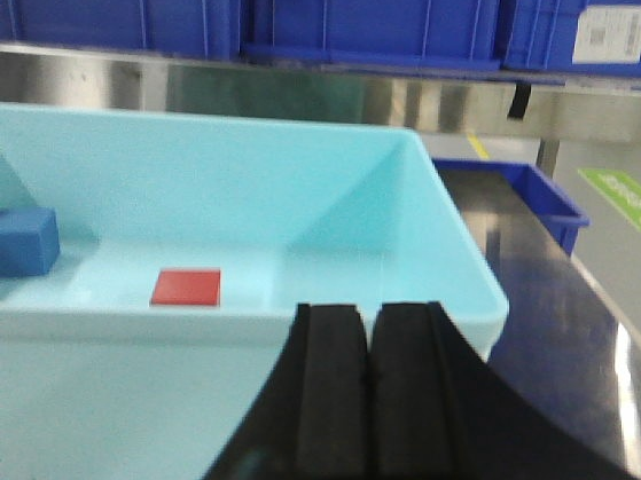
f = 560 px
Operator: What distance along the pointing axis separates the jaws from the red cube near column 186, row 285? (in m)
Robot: The forward distance from the fingertips along the gripper's pointing direction to the red cube near column 186, row 285 is 0.185 m.
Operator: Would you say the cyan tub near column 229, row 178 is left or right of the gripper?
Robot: To line up with the cyan tub near column 229, row 178, the gripper must shift left.
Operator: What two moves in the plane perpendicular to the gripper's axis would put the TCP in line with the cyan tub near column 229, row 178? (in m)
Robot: To center the cyan tub near column 229, row 178 on the tool axis, the gripper moves 0.099 m to the left and 0.076 m down.
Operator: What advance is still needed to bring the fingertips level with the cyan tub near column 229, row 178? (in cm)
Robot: Along the tool axis, the cyan tub near column 229, row 178 sits beyond the tool tip by 29.9 cm.
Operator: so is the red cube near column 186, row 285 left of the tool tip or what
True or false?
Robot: True.
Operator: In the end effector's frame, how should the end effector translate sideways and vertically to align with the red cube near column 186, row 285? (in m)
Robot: The in-plane displacement from the gripper axis to the red cube near column 186, row 285 amounts to 0.102 m to the left and 0.100 m down.
